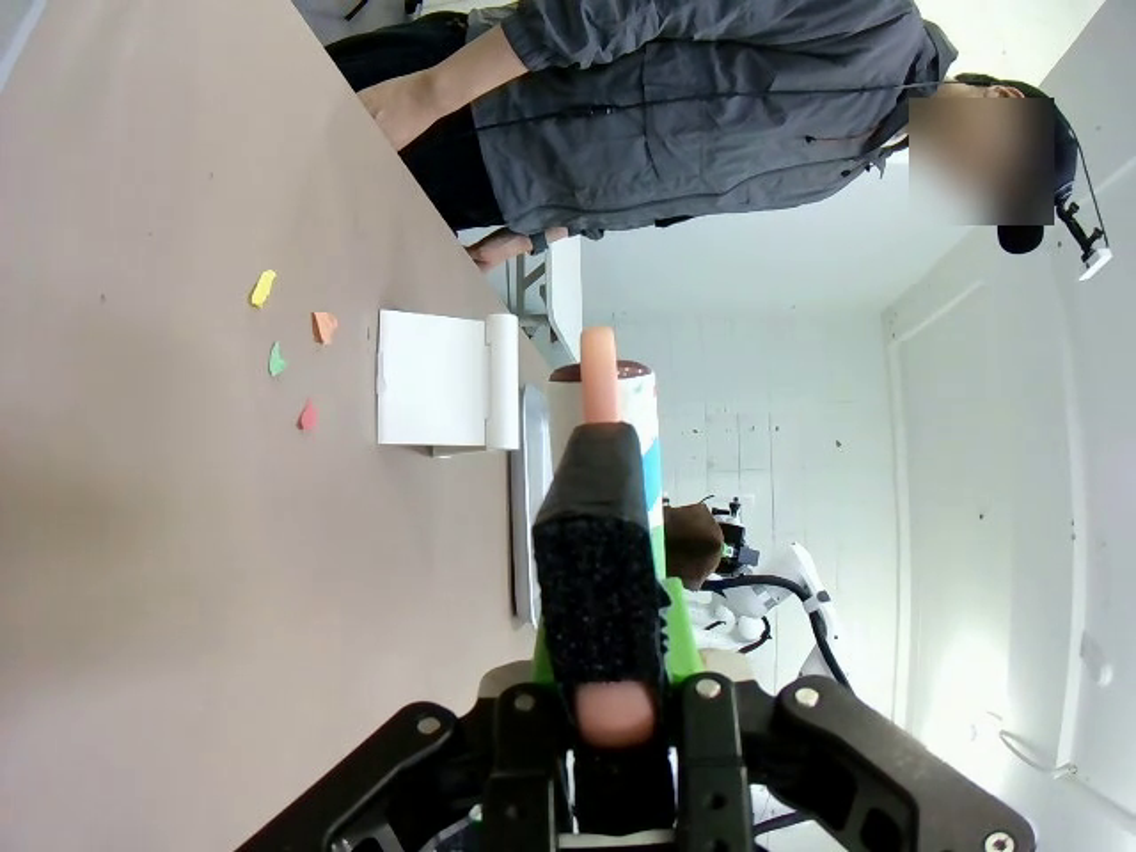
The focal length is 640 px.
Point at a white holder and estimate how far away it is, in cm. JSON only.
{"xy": [448, 377], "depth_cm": 48.7}
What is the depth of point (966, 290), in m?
2.795
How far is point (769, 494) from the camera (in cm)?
403.3
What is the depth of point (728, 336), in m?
4.167
